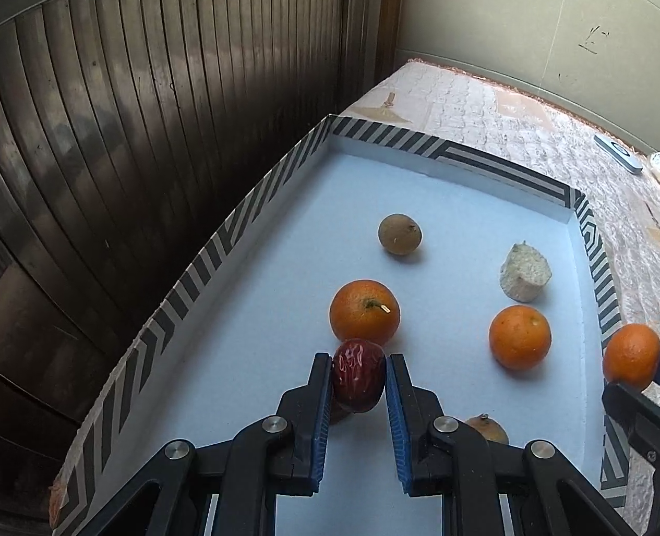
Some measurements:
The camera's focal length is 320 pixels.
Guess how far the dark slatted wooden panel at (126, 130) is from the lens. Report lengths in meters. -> about 0.210m
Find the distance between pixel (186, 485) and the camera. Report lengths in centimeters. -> about 5.5cm
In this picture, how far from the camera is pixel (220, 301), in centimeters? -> about 17.0cm
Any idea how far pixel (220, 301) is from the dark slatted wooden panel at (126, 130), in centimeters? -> about 17.6cm
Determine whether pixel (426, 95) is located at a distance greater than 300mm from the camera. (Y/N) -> Y
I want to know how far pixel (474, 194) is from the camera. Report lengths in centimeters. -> about 23.7cm
